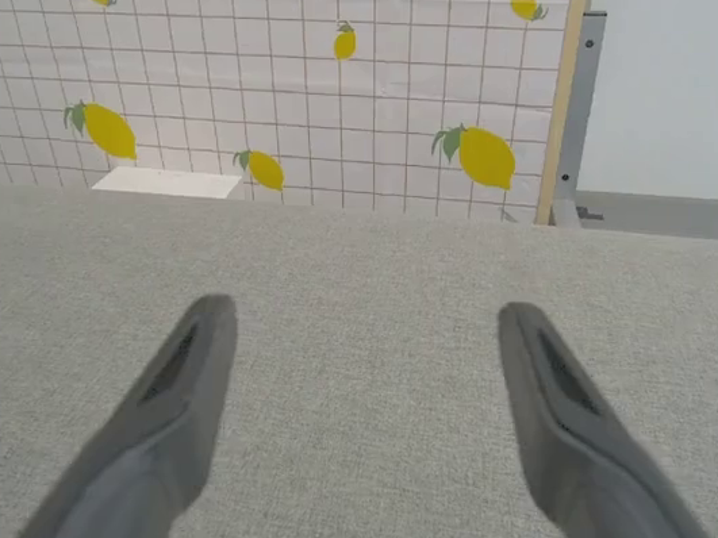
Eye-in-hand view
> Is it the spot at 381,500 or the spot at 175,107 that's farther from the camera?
It would be the spot at 175,107.
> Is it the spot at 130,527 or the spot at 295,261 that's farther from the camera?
It would be the spot at 295,261.
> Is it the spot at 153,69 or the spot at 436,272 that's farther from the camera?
It would be the spot at 153,69.
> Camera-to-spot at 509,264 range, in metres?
Maybe 0.412 m.
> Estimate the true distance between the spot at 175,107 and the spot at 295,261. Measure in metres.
About 0.674 m.
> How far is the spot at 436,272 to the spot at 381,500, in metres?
Around 0.169 m, point to point.
